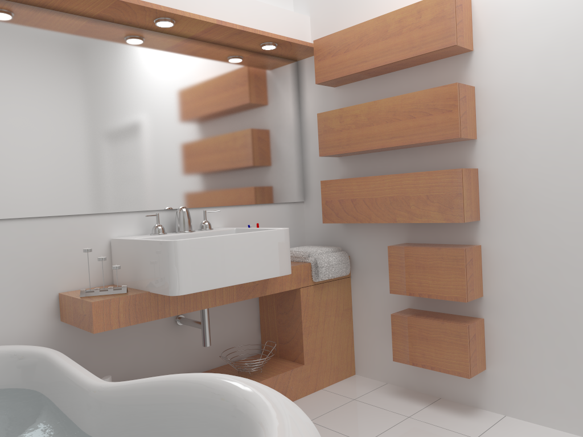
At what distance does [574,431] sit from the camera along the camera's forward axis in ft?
7.01

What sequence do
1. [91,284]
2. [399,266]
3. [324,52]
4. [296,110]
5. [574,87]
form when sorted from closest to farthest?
[574,87] < [91,284] < [399,266] < [324,52] < [296,110]

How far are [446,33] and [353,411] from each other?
184 cm

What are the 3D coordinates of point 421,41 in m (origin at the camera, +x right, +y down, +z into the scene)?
(0.61, -0.83, 2.36)

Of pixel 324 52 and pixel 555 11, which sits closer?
pixel 555 11

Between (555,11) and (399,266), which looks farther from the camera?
(399,266)

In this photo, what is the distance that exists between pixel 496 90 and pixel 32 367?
7.26 ft

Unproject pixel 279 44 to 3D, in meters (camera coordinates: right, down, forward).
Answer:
(-0.07, -0.97, 2.82)

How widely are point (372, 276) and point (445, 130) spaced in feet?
3.13

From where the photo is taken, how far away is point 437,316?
2.49 meters

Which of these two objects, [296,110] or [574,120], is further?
[296,110]

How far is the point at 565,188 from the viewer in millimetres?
2103

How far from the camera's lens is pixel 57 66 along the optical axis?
2183 mm

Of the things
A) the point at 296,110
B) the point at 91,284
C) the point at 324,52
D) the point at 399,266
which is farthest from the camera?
the point at 296,110

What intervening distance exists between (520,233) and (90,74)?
206 cm

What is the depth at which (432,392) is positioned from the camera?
8.61 feet

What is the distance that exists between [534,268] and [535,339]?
0.32 meters

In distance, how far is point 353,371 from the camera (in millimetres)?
2988

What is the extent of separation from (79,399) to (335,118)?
1.90m

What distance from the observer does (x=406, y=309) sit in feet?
8.73

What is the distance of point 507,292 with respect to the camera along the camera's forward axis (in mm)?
2306

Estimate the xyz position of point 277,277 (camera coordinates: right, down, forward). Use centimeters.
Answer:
(-7, 30, 258)

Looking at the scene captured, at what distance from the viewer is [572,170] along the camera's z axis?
2077 millimetres
